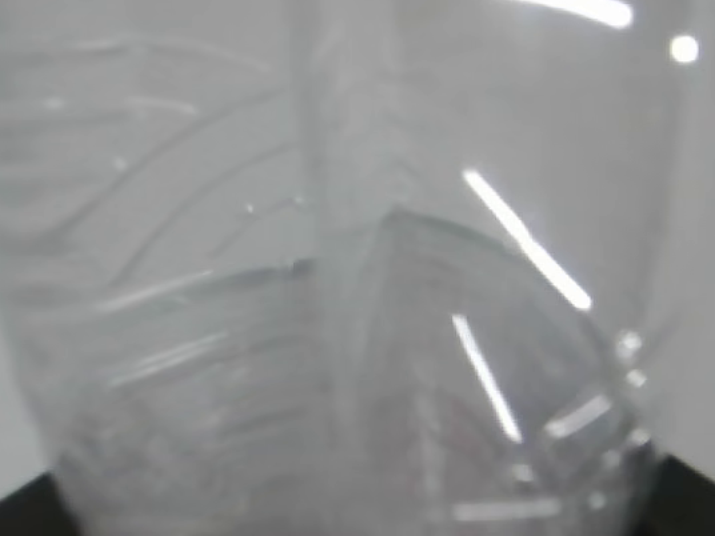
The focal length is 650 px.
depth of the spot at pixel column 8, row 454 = 0.39 metres
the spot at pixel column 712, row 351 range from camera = 0.32 metres
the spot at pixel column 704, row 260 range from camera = 0.32 metres
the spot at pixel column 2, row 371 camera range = 0.38 metres
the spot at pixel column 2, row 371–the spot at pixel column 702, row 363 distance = 0.37 metres
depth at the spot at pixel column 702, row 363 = 0.32 metres
